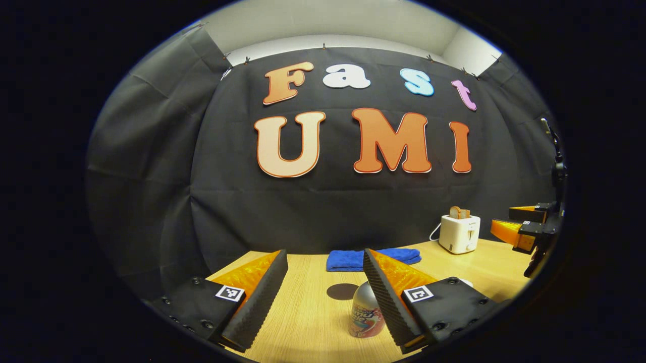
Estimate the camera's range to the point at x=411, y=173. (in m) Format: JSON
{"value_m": 0.571}
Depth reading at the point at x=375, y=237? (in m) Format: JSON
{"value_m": 0.585}
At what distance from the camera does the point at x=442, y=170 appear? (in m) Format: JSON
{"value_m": 0.562}
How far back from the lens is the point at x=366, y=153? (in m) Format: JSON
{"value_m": 0.583}
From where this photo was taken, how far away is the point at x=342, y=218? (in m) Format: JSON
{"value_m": 0.581}
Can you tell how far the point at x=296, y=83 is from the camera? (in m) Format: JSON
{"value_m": 0.591}
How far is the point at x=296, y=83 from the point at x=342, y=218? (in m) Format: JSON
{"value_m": 0.687}
